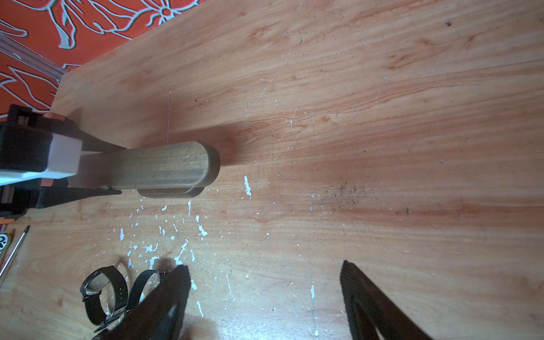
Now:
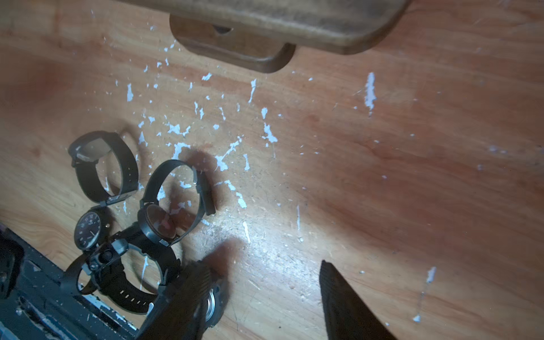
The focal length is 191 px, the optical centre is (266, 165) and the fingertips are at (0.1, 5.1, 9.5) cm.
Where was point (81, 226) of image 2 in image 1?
out of view
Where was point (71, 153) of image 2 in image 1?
[82, 291]
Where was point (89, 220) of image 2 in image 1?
out of view
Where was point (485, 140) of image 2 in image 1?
[308, 192]
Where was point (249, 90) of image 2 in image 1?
[188, 208]
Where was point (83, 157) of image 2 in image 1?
[91, 293]
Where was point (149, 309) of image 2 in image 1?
out of view
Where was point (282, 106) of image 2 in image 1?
[206, 211]
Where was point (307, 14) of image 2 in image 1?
[182, 179]
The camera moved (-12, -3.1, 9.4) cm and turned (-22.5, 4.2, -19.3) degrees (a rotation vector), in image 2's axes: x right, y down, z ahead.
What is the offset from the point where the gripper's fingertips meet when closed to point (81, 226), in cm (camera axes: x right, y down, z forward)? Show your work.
Same point in image 1: out of view, so can't triangulate
Depth ≈ 22.1 cm
Right of the camera ≈ -21.4 cm
Down from the camera ≈ 6.6 cm
Offset = (right, down, depth) - fingertips = (-21.4, 6.6, 22.1) - (0.1, 5.1, 9.5) = (-21.5, 1.5, 12.6) cm
Would the fingertips close on that exact spot? no
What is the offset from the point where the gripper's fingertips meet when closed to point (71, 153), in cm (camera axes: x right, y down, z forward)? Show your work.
Same point in image 1: (82, 291)
Lens distortion: small, but non-square pixels can throw off triangulation
Depth ≈ 18.8 cm
Right of the camera = (x - centre x) * depth / focal length = (71 - 266) * 18.8 / 191 = -19.2 cm
Down from the camera = (y - centre y) * depth / focal length = (153 - 165) * 18.8 / 191 = -1.2 cm
Offset = (right, down, depth) - fingertips = (-19.2, -1.2, 18.8) - (0.1, 5.1, 9.5) = (-19.3, -6.3, 9.3) cm
Would the fingertips close on that exact spot? no
